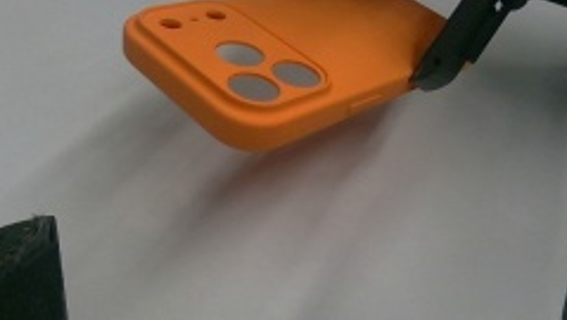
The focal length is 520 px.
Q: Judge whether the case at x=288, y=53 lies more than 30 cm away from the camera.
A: No
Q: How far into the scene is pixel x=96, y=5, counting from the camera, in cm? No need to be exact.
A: Close to 32 cm.
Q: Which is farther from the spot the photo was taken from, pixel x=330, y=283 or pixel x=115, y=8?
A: Pixel x=115, y=8 is further.
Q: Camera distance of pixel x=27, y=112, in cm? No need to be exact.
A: 24 cm, roughly.
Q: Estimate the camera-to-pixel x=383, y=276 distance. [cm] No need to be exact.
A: Roughly 21 cm from the viewpoint.
